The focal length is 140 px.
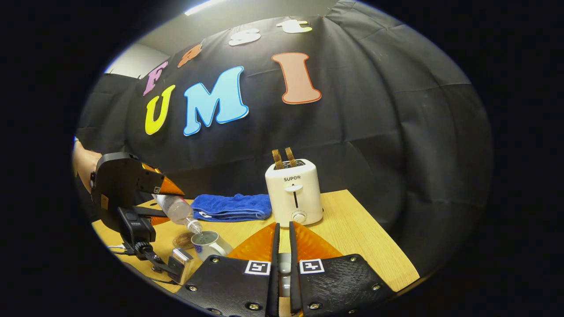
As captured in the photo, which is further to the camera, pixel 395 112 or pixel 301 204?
pixel 395 112

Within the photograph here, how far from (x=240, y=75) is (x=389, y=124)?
0.663 meters

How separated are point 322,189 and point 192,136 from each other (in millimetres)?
626

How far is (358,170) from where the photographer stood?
477mm

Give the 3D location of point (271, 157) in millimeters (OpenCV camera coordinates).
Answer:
(-44, -20, 532)

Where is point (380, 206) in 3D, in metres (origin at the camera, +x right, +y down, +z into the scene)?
(0.406, 0.208, 0.450)

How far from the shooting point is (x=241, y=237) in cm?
29.2

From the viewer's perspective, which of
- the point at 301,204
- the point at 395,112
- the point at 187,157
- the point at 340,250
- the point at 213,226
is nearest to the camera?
the point at 340,250

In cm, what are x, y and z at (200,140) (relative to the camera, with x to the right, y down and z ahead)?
(-36.4, -10.8, 53.9)

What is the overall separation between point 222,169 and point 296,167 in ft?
1.214

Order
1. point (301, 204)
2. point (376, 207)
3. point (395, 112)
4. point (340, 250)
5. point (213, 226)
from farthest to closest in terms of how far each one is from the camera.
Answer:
point (376, 207)
point (395, 112)
point (213, 226)
point (301, 204)
point (340, 250)

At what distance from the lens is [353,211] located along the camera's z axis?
1.060 ft

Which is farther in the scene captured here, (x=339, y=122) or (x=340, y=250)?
(x=339, y=122)

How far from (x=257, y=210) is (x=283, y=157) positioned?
244 mm

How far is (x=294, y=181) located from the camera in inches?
11.44

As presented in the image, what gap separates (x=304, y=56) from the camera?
45.4 centimetres

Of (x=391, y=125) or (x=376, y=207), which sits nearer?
(x=391, y=125)

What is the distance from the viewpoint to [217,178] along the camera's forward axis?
56.2cm

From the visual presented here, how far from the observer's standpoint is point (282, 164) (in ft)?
1.240

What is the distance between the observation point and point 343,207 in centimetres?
36.2

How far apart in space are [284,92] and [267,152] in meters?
0.281

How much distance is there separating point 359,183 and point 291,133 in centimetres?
34.4

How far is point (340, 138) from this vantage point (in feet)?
1.612
